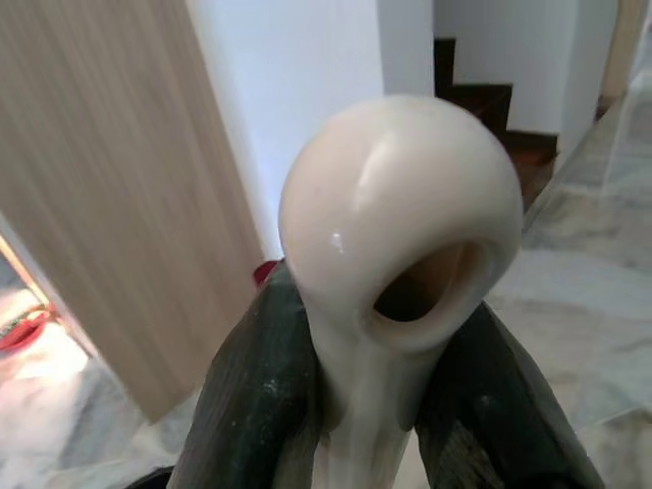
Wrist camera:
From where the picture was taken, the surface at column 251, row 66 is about 80.8 cm away.
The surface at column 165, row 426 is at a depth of 103.0 cm.
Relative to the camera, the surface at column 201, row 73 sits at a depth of 89.2 cm.
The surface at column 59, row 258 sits 79.3 cm from the camera.
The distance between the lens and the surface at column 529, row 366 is 6.7 cm.
